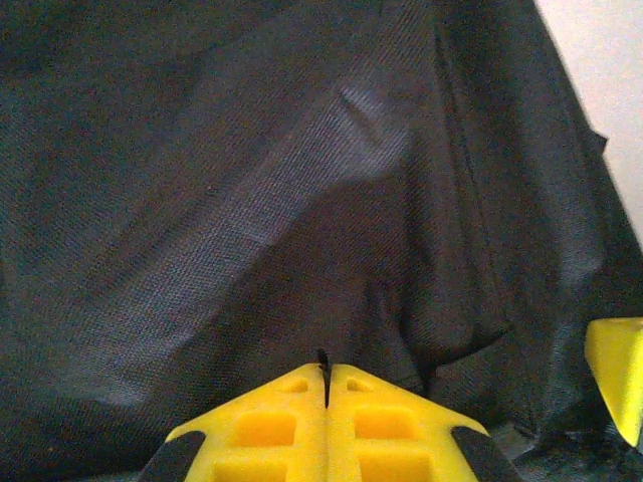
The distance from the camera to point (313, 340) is 4.3 in.
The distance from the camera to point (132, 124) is 3.7 in.
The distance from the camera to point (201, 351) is 3.9 in.
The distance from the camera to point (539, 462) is 5.2 in.
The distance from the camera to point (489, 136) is 5.0 in.
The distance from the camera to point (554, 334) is 5.2 in.
